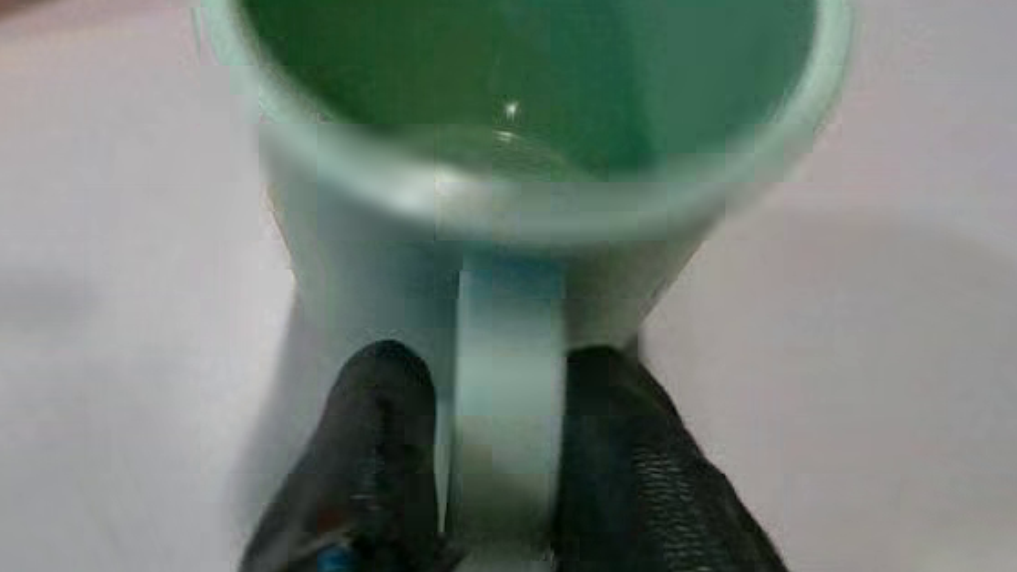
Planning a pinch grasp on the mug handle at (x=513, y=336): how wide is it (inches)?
0.4 in.
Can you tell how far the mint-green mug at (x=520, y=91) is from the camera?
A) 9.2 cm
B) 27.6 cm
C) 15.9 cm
C)
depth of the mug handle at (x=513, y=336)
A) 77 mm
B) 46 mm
A)
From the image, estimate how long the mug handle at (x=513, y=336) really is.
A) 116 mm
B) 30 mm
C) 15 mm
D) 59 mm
B)
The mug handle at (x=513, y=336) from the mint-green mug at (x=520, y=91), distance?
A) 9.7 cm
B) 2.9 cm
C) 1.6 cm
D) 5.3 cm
A)
